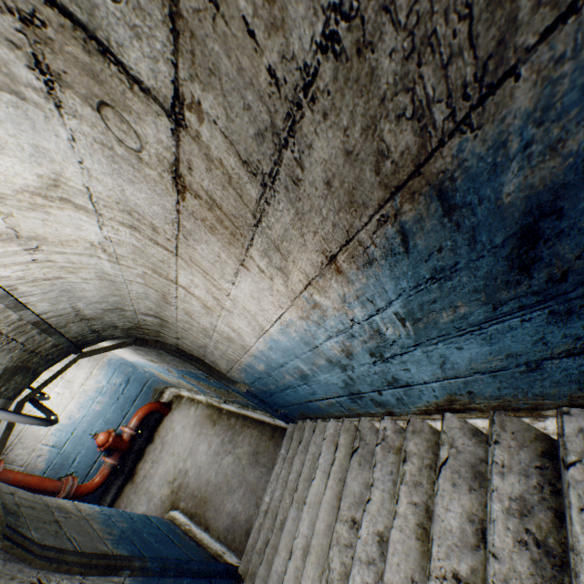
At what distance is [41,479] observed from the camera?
4.36 m

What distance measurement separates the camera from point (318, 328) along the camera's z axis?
4.64ft

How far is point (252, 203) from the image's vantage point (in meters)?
0.88

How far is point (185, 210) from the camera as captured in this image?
100 cm

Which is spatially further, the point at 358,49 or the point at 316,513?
the point at 316,513

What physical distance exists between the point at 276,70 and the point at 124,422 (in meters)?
6.51

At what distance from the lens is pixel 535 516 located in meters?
1.16

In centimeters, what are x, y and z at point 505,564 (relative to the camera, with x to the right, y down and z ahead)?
(82, 104, 112)

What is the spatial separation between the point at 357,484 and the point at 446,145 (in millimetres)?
2383

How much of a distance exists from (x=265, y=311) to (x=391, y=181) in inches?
37.4

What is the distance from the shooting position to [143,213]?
1.05m

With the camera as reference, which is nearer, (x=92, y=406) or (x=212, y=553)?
(x=212, y=553)

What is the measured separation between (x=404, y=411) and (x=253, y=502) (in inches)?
118

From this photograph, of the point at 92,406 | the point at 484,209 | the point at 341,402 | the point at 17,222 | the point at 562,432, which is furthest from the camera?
the point at 92,406

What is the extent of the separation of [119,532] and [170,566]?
0.76m

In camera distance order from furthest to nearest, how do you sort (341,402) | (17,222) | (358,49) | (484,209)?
(341,402), (17,222), (484,209), (358,49)

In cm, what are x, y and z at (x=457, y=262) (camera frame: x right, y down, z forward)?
(44, -8, 78)

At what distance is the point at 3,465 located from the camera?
13.1ft

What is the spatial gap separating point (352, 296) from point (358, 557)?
1.77m

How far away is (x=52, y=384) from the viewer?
4.69m

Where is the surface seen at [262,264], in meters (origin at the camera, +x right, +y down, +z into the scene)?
(-0.11, -0.11, 1.13)

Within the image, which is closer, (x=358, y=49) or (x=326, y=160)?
(x=358, y=49)

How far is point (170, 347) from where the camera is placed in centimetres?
268
